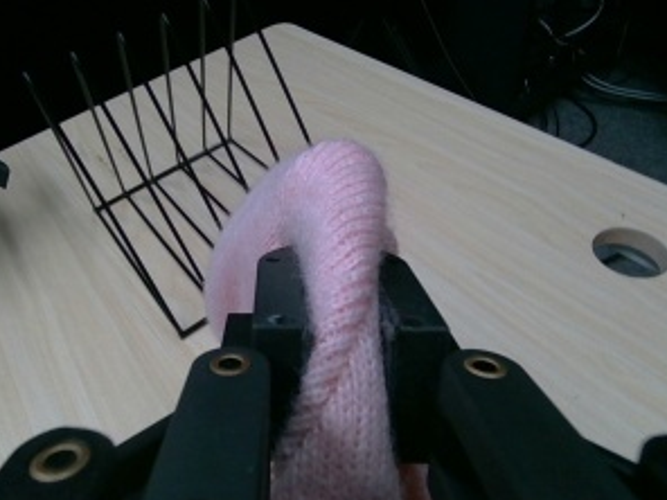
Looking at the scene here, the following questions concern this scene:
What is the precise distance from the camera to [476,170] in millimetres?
453

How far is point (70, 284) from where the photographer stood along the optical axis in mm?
393

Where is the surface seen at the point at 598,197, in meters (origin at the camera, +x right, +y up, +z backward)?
(0.212, 0.043, -0.421)

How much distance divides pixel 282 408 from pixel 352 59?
0.588m

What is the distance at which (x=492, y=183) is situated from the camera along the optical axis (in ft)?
1.443

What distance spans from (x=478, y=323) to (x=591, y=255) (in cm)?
10.7

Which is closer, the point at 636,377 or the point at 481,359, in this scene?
the point at 481,359

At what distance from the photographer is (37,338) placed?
0.359 meters

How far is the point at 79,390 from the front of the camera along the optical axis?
1.076 ft

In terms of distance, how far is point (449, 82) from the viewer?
5.215 ft

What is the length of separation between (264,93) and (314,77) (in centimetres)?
6.3

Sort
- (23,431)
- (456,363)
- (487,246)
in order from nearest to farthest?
(456,363) → (23,431) → (487,246)

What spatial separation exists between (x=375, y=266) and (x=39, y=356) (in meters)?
0.357

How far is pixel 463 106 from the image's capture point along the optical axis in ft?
1.702

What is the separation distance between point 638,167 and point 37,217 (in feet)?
5.109

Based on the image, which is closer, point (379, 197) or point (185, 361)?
point (379, 197)

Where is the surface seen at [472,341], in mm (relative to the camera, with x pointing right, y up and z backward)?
(91, -61, -339)

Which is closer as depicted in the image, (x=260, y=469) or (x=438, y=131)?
(x=260, y=469)

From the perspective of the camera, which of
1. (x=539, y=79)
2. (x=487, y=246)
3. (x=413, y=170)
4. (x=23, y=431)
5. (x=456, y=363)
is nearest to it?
(x=456, y=363)

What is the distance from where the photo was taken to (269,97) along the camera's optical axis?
56.1 centimetres

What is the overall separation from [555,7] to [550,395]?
58.20 inches

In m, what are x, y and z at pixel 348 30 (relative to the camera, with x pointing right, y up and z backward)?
(0.044, 0.709, -1.591)

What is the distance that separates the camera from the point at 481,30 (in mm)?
1415
